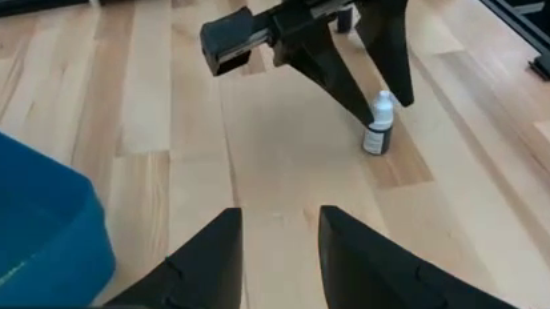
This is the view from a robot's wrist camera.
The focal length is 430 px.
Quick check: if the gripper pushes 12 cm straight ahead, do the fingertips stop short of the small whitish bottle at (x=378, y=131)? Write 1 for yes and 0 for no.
1
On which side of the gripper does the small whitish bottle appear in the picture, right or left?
right
